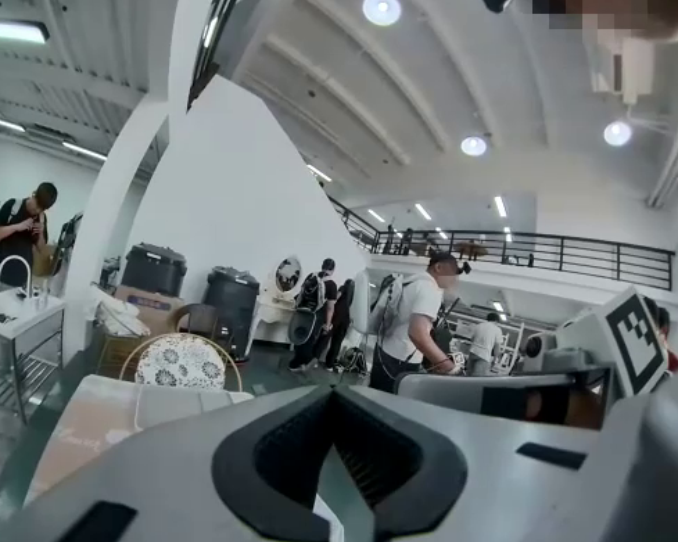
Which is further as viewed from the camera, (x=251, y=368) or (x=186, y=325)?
(x=251, y=368)

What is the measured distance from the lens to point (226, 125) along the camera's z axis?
7.753 ft

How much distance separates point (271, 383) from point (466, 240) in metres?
5.650

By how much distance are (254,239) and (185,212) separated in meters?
0.977

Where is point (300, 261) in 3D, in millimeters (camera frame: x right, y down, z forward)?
(-622, -161, 3321)

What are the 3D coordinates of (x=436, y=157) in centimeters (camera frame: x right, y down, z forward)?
(297.6, -349.6, 577.5)

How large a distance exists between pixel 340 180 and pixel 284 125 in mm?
2894

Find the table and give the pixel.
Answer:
(88, 419)

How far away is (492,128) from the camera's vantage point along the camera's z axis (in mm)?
3949

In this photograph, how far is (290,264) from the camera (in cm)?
319.3

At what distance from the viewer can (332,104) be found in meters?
4.999

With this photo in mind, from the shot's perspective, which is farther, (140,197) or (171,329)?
(140,197)

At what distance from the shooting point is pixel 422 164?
6.083 m

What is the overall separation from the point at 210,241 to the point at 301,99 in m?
5.168

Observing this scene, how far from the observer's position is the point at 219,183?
95.28 inches

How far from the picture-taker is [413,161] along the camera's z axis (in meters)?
6.264

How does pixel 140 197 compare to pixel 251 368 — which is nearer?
pixel 251 368

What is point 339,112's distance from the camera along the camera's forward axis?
205.75 inches
